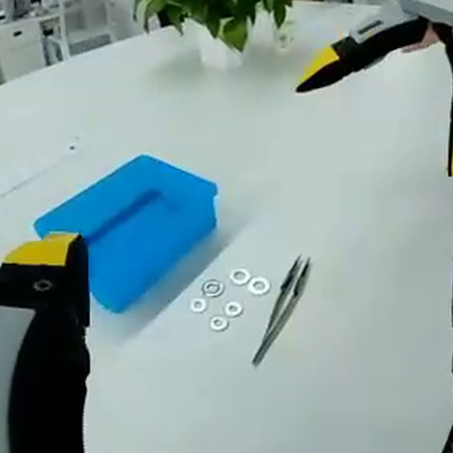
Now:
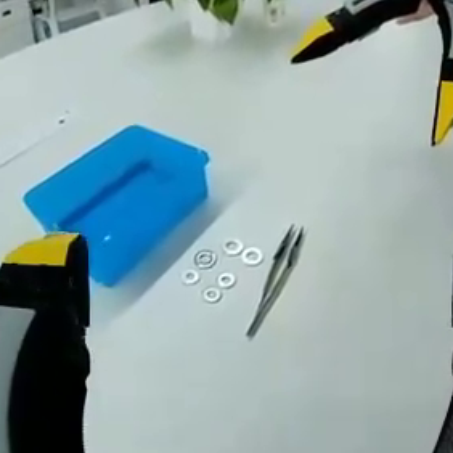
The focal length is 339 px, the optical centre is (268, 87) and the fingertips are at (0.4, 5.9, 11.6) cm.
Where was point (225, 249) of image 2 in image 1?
[233, 279]
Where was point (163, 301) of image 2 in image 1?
[170, 328]
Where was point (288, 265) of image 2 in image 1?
[294, 295]
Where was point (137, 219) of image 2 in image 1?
[145, 247]
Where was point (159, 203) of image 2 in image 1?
[168, 232]
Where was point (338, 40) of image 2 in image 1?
[343, 70]
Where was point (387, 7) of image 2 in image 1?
[392, 36]
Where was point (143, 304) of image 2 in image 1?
[151, 331]
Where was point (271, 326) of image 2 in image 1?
[278, 353]
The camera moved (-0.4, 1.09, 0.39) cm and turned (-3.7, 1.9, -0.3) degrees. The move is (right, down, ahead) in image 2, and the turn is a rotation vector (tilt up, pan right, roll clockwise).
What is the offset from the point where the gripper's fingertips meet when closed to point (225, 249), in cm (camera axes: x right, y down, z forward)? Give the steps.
In image 1: (233, 279)
Lens distortion: too large to triangulate
Depth by eye ≈ 27.9 cm
Right of the camera ≈ -3.8 cm
Down from the camera ≈ 14.6 cm
Offset = (right, down, depth) - fingertips = (-3.8, 14.6, 27.9) - (0.4, 5.9, 11.6) = (-4.2, 8.7, 16.3) cm
Between the fingers? no
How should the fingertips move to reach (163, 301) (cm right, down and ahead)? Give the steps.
In image 1: (170, 328)
Lens distortion: too large to triangulate
Depth by eye ≈ 22.6 cm
Right of the camera ≈ -8.6 cm
Down from the camera ≈ 17.4 cm
Offset = (right, down, depth) - fingertips = (-8.6, 17.4, 22.6) - (0.4, 5.9, 11.6) = (-9.0, 11.5, 11.0) cm
Between the fingers? no
